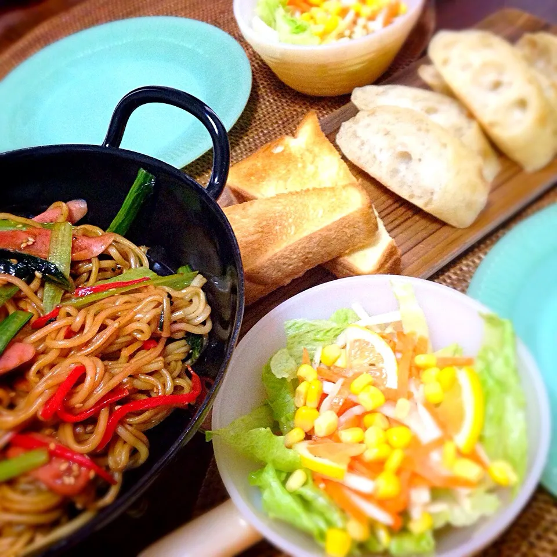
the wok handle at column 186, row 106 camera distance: 43.2 cm
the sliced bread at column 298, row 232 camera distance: 47.9 cm
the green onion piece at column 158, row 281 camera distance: 44.8 cm
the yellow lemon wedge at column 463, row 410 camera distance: 35.7 cm
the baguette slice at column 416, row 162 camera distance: 48.5 cm
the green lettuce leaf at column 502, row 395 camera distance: 35.4 cm
